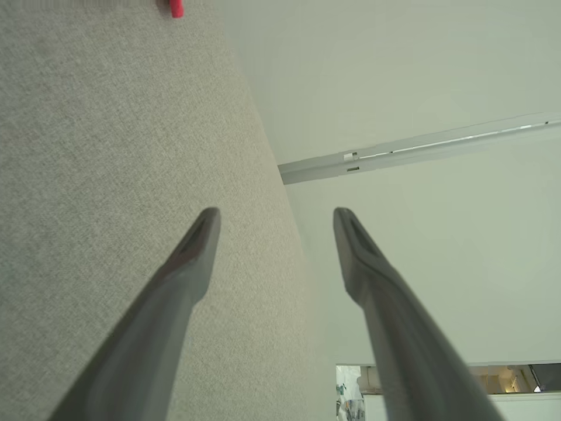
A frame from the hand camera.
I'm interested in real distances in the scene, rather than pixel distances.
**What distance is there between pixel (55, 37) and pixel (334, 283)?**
1066mm

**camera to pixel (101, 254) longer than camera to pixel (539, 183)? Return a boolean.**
false

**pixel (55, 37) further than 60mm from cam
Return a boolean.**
true

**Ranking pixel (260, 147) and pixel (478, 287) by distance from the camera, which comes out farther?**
pixel (478, 287)

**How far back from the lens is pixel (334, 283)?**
1084mm

